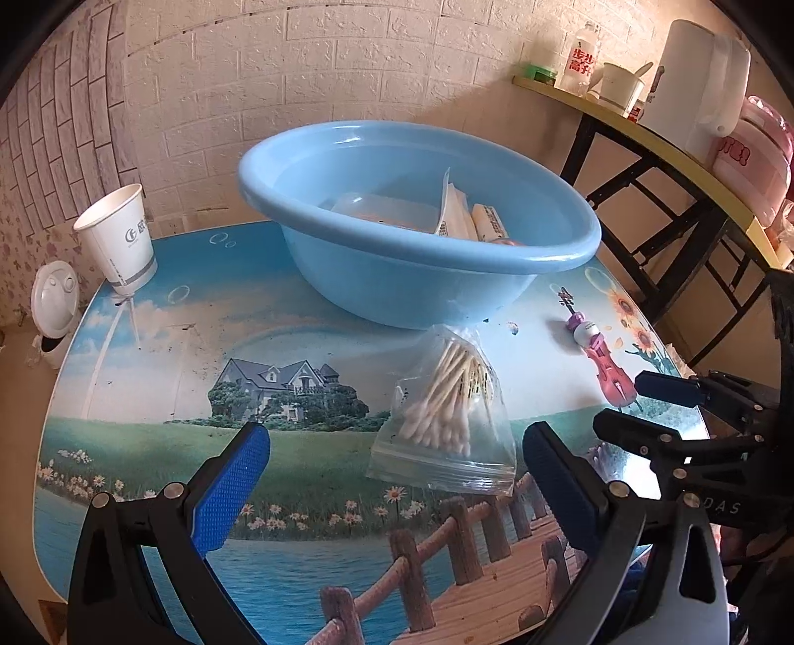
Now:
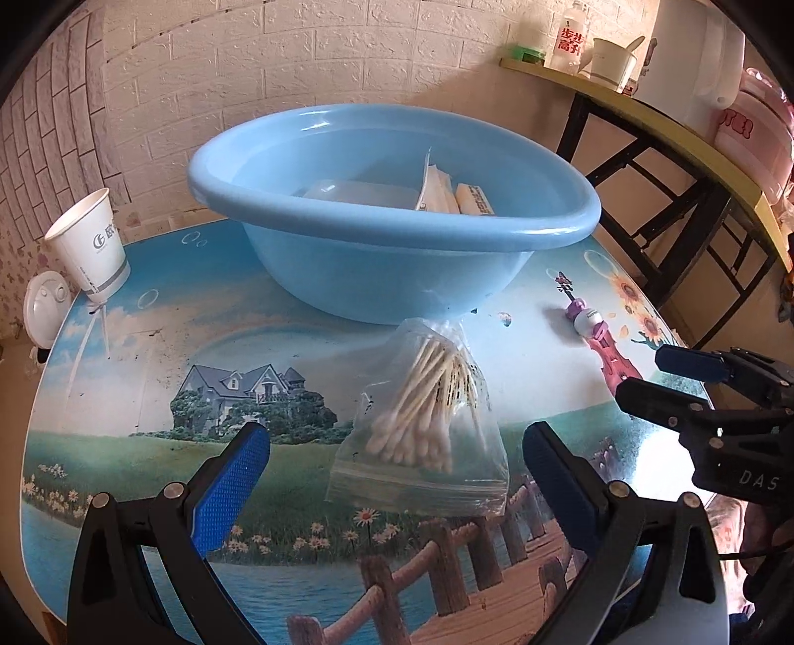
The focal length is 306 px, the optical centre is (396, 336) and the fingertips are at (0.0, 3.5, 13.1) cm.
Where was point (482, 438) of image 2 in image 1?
[494, 428]
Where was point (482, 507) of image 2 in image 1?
[494, 487]
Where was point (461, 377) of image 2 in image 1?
[480, 374]
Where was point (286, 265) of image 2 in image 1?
[323, 271]
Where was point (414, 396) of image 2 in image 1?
[441, 390]
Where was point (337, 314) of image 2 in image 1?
[368, 318]
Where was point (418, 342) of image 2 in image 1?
[442, 344]
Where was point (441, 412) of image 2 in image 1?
[463, 404]
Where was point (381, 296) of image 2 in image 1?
[412, 304]
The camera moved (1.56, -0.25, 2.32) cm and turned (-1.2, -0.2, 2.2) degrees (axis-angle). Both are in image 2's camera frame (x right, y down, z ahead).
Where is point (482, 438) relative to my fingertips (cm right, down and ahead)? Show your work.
Match in image 1: (494, 428)
Lens distortion: small
Without the rotation = (494, 428) rotated by (1.2, 0.2, -2.2) degrees = (498, 417)
Shift in y = 417 - 438 = -21 px
Pixels from centre = 417 - 336 = 81 px
Depth = (focal length * move down - pixels from centre * move ahead) / shift = (306 * (-0.25) - 81 * 2.32) / (-21) = (-76.5 - 187.92) / (-21) = -264.42 / (-21) = 12.6 cm
Right of the camera ~ 3.8 cm
Down from the camera ~ 4.5 cm
From the fingertips = (right, down, depth) - fingertips = (3.8, 4.5, 12.6) - (0.0, 3.5, 13.1) = (3.8, 1.0, -0.5) cm
Would the fingertips close on that exact spot? maybe
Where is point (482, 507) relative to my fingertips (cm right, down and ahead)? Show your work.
Match in image 1: (494, 487)
Lens distortion: too large to triangulate
Depth by eye ~ 11.3 cm
Right of the camera ~ 3.7 cm
Down from the camera ~ 7.4 cm
From the fingertips = (right, down, depth) - fingertips = (3.7, 7.4, 11.3) - (0.0, 3.5, 13.1) = (3.7, 3.9, -1.8) cm
Would the fingertips close on that exact spot? no
